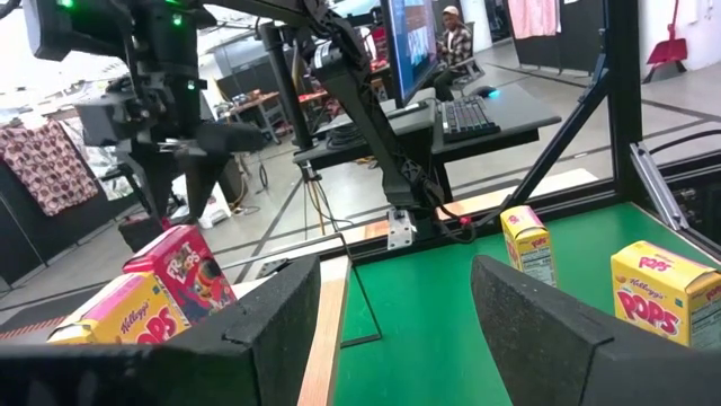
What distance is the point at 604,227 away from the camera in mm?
591

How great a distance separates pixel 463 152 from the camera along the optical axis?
104.9cm

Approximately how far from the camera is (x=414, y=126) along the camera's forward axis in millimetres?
1089

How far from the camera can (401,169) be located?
0.634 m

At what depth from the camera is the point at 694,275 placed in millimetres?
303

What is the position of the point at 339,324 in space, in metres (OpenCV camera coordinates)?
(-0.024, 0.119, 0.368)

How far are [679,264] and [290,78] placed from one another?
3.369 feet

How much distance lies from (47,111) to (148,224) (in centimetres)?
227.8

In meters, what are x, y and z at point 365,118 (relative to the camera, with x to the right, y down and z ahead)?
(0.003, -0.138, 0.575)

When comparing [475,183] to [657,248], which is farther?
[475,183]

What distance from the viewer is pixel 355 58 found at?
0.518m

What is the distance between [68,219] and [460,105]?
17.301 ft

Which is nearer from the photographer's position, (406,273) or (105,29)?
(105,29)

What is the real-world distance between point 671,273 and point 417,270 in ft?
1.265

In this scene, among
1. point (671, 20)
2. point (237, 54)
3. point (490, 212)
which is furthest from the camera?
point (237, 54)

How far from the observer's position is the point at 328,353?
32.9 centimetres

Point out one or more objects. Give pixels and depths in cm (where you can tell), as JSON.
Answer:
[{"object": "monitor", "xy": [408, 47], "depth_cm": 102.0}, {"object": "keyboard", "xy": [468, 113], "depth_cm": 121.1}, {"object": "seated person", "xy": [453, 36]}]

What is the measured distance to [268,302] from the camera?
0.073 meters
